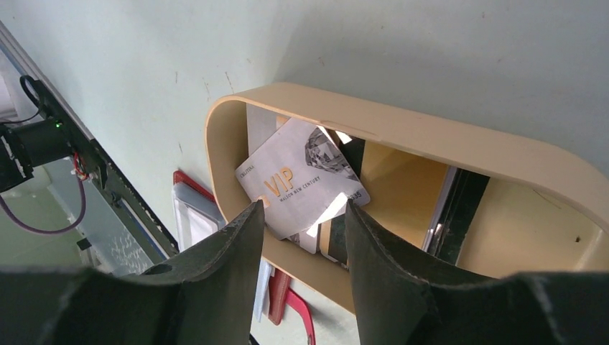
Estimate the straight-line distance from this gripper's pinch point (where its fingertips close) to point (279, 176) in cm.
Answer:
3.4

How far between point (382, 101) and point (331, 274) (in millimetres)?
99

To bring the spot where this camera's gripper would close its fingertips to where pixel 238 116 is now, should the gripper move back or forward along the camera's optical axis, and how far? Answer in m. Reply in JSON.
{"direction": "forward", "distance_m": 0.026}

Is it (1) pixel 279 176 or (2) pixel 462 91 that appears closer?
(2) pixel 462 91

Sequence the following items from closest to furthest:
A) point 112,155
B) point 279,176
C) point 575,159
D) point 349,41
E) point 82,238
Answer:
point 575,159, point 349,41, point 279,176, point 112,155, point 82,238

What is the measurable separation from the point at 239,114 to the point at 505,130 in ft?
0.424

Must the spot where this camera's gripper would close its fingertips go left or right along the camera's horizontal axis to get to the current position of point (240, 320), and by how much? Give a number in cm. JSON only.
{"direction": "left", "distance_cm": 1.9}

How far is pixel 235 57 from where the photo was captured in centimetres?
19.9

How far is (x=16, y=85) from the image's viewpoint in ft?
1.935

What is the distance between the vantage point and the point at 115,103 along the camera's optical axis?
1.152ft

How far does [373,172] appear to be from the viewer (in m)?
0.138

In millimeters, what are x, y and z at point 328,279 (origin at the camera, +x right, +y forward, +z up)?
(12, 176, -60)

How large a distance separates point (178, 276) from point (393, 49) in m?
0.122

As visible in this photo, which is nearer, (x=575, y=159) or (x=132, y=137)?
(x=575, y=159)

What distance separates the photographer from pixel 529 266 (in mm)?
129

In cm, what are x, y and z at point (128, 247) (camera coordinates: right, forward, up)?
(-33.6, 57.7, -14.1)

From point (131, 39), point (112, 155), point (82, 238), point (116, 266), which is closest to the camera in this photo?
point (131, 39)

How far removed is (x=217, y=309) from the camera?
0.231 feet

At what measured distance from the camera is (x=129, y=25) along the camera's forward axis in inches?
10.34

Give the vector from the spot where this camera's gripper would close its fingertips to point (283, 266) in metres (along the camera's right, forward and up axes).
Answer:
(-0.013, 0.037, -0.039)

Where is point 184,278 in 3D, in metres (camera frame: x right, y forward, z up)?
(-0.024, 0.061, -0.021)

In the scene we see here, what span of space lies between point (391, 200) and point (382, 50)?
68 mm

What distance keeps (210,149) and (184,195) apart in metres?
0.133

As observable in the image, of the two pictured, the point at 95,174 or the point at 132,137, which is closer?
the point at 132,137

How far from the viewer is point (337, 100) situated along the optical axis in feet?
0.465

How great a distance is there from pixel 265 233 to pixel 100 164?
382 millimetres

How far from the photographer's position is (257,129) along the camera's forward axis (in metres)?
0.172
